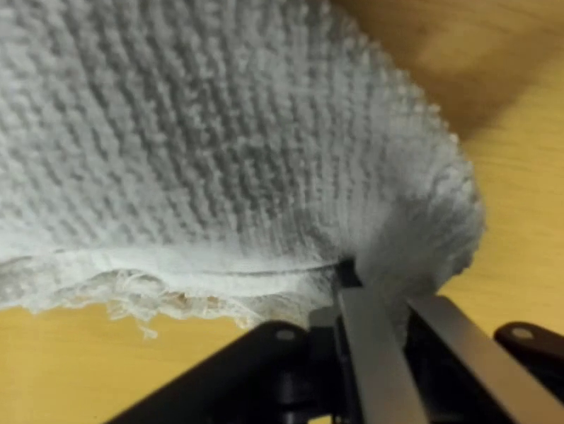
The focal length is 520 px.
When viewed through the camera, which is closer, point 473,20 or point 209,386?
point 209,386

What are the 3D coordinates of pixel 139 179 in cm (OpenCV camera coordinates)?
(-3.7, -0.9, 13.5)

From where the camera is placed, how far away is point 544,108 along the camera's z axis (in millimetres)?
145

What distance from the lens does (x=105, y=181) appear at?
0.439 feet

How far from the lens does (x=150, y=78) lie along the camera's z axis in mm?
115

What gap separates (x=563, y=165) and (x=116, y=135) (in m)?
0.13

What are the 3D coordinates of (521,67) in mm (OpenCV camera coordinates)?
(61, -37, 135)

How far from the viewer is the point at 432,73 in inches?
5.32

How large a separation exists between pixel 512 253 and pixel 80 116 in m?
0.16

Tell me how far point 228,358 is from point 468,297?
5.68 inches

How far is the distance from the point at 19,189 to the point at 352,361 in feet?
0.30

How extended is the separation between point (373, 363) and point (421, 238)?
0.179 ft

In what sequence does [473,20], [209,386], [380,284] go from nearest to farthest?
[209,386]
[473,20]
[380,284]

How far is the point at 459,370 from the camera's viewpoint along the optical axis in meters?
0.10

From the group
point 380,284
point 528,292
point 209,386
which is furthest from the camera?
point 528,292

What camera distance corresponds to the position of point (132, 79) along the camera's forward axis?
0.11 m

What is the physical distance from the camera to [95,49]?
10.8 cm

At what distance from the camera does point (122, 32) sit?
107mm

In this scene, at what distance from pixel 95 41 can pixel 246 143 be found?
0.142 feet

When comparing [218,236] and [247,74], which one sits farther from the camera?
[218,236]

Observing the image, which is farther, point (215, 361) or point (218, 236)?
point (218, 236)

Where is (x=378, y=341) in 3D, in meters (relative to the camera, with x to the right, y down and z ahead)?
(0.021, 0.027, 0.110)

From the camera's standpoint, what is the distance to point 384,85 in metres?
0.12
